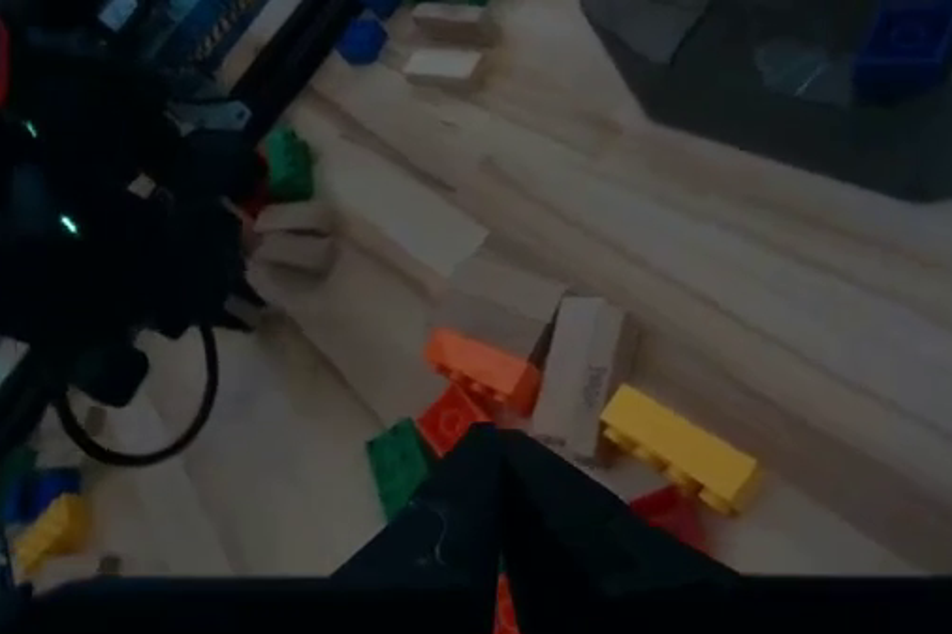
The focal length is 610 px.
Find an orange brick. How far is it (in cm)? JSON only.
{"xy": [499, 377], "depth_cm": 31.0}
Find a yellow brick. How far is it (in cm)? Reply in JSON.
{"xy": [695, 452], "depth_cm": 24.8}
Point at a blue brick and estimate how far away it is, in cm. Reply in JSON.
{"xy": [365, 36], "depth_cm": 53.7}
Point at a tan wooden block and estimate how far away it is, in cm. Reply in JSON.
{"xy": [591, 354], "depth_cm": 29.9}
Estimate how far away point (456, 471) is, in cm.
8.3
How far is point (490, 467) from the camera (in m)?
0.09
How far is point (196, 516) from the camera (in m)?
0.43
